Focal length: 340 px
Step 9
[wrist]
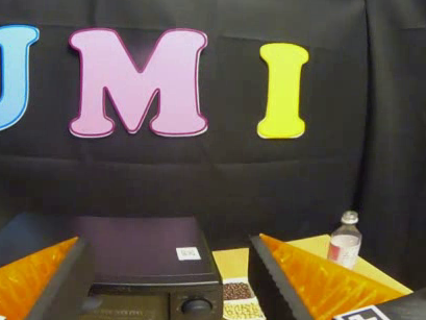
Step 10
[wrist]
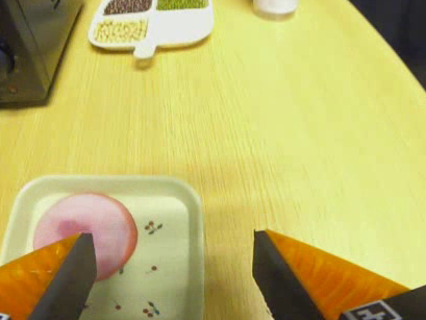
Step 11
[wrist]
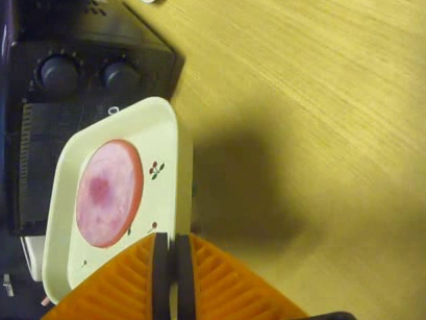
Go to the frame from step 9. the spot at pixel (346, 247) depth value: 58.3 cm
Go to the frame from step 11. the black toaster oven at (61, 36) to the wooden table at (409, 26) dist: 28.5 cm
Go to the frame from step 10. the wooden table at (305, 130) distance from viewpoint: 29.3 cm
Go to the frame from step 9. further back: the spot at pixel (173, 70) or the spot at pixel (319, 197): The spot at pixel (319, 197)
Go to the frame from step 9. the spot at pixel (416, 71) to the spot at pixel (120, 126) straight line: 92.3 cm
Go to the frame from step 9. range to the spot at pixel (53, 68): 75.4 cm
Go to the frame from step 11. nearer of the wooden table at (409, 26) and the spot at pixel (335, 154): The wooden table at (409, 26)
